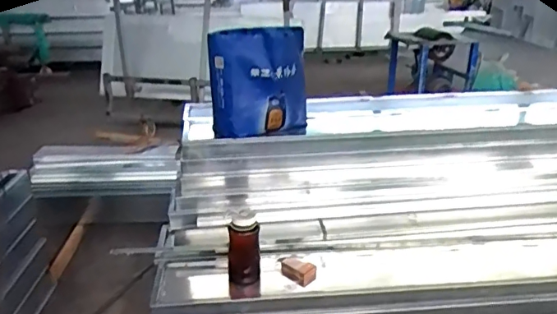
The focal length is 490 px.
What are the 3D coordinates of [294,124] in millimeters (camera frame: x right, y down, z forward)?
(56, -113, 1707)

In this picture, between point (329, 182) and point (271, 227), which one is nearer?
point (271, 227)

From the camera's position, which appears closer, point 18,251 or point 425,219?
point 425,219

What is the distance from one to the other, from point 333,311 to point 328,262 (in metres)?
0.175

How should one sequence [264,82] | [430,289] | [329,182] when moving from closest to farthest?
[430,289], [264,82], [329,182]

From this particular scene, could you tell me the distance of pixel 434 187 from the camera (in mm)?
1822

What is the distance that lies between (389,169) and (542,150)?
63.8 centimetres

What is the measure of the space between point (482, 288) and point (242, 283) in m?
0.705

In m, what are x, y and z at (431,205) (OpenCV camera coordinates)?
(0.570, 0.182, 1.829)

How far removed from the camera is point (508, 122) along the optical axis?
1.861 meters

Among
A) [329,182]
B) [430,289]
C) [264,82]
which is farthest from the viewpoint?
[329,182]

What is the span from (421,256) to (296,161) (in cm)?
53.0

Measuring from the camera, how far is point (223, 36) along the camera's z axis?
1603 mm

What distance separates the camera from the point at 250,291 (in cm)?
140.5

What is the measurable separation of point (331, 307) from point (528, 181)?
42.34 inches

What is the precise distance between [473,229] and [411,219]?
8.80 inches

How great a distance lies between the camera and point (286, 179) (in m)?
1.784

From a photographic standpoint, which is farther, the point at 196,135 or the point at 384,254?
the point at 196,135

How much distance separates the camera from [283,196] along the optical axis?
174.2 centimetres

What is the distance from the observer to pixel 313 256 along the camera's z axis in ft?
4.992

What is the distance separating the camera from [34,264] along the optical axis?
1.879 m

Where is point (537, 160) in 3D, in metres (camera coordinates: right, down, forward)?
(1.040, 0.015, 1.972)

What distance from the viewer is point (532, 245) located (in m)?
1.668
